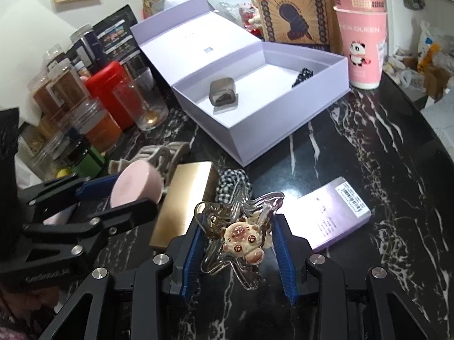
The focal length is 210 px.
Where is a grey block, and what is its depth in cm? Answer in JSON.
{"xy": [223, 93], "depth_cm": 33.6}
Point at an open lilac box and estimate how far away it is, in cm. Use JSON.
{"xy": [267, 131], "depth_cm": 24.6}
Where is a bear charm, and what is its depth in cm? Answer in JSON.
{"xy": [240, 237], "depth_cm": 9.1}
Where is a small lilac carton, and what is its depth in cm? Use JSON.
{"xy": [333, 220], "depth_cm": 16.1}
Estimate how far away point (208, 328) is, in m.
0.140
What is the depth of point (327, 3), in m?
0.272
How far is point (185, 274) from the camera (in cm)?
7.1
